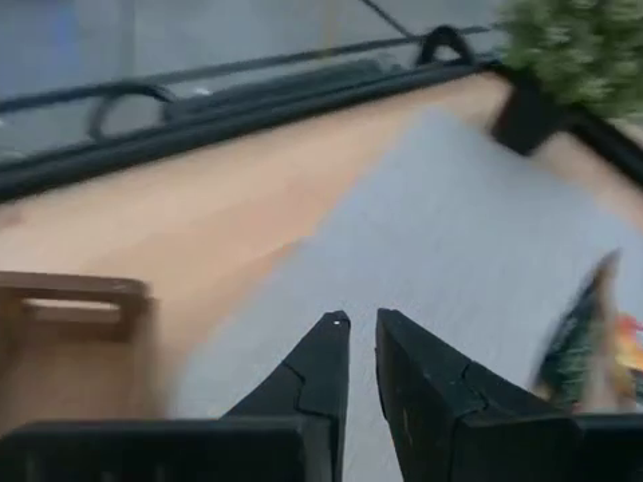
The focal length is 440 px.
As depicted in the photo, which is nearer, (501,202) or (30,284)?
(30,284)

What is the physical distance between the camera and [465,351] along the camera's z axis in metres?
0.317

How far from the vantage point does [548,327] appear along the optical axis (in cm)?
35.7

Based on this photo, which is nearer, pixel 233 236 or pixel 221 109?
pixel 233 236

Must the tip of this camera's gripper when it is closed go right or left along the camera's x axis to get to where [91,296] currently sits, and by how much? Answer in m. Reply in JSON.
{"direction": "left", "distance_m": 0.115}

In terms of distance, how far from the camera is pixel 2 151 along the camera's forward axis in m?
1.268

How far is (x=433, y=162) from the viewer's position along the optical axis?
45.0 centimetres

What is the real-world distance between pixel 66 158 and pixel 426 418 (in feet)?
0.985

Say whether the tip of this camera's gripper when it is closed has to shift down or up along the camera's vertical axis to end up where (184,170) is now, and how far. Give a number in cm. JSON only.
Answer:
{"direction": "up", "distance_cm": 7.5}

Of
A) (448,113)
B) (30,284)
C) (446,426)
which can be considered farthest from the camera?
(448,113)

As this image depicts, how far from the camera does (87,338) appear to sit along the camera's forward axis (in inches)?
9.27

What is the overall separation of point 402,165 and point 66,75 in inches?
62.78

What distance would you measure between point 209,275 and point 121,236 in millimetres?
64

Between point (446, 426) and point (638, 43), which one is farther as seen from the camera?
point (638, 43)

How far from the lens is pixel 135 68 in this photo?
1700 millimetres

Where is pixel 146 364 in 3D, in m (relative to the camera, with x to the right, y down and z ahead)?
(-0.082, 0.058, 0.201)

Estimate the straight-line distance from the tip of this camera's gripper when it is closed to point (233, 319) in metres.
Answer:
0.181

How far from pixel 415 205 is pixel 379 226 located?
53 mm

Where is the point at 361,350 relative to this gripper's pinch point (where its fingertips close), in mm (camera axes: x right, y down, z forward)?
(17, 53, 181)

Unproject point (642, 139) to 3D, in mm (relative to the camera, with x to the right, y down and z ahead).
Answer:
(466, -147, 628)

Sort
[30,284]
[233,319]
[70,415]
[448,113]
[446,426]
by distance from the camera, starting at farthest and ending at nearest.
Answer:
1. [448,113]
2. [233,319]
3. [70,415]
4. [30,284]
5. [446,426]

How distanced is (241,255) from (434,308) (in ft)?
0.496

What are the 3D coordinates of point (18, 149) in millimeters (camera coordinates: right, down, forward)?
(-916, -277, 1293)

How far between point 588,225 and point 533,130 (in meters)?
0.120

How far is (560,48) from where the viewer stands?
0.394 metres

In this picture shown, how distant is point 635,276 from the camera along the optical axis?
1.439 ft

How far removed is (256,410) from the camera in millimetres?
60
